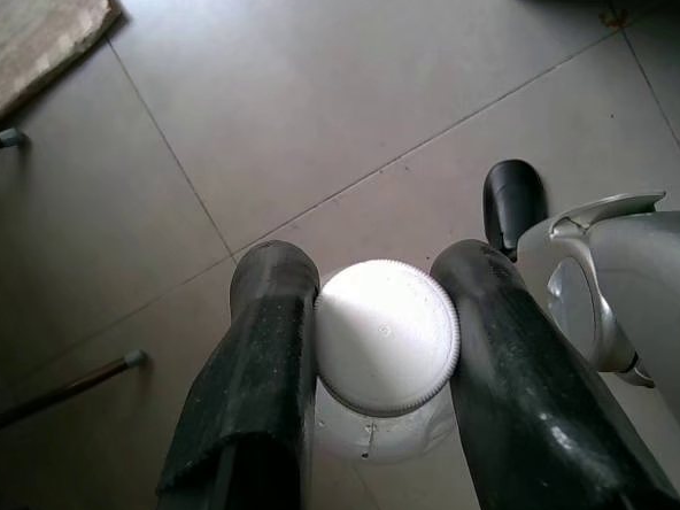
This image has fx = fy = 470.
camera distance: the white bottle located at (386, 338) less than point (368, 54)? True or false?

True

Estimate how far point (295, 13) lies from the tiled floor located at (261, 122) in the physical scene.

15.2 cm

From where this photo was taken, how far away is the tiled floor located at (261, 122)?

66.2 cm

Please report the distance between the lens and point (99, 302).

83.4 cm

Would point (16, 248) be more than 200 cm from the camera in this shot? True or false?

False

